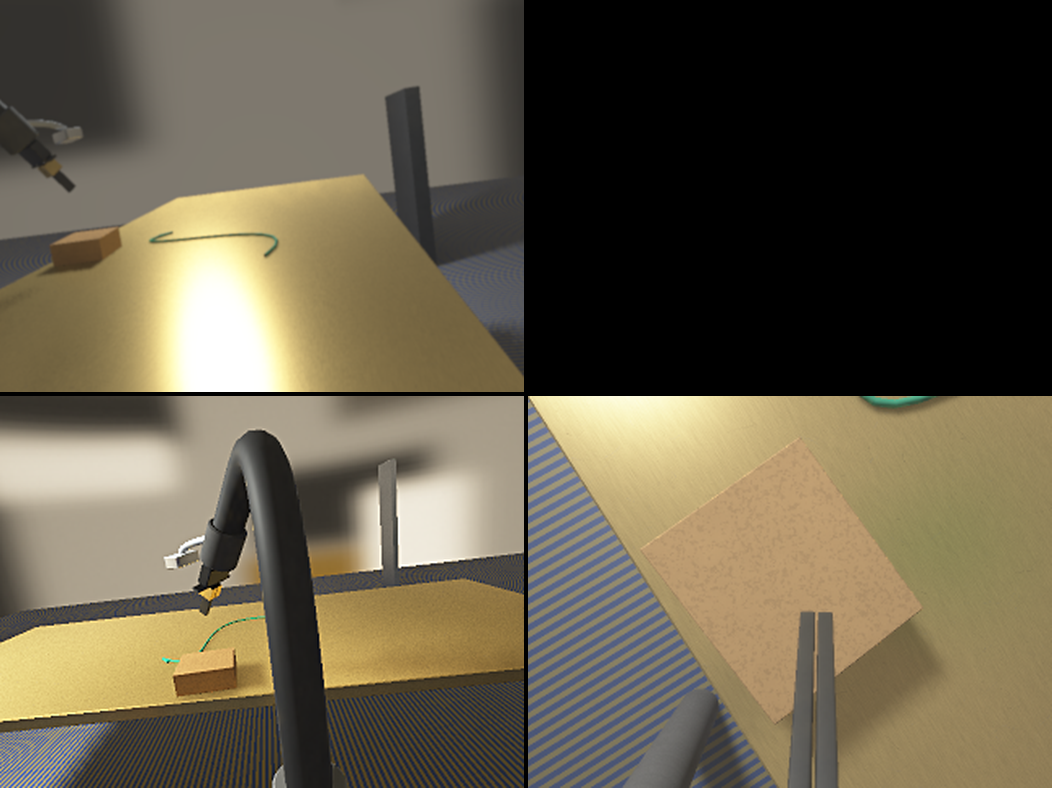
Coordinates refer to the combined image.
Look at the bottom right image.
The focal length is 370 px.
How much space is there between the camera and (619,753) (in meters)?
0.929

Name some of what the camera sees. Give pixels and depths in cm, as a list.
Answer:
- box [781,572]: 21.5 cm

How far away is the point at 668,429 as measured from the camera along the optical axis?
9.98 inches

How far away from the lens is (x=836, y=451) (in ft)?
0.849

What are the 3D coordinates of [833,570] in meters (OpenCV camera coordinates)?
(0.026, -0.013, 0.216)

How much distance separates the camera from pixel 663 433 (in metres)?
0.254

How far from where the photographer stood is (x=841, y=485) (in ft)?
0.856

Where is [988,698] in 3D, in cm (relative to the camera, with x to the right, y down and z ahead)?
(15.0, 7.9, 27.8)

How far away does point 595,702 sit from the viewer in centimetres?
91.7

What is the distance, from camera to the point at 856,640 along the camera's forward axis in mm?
220

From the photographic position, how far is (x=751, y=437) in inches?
10.08
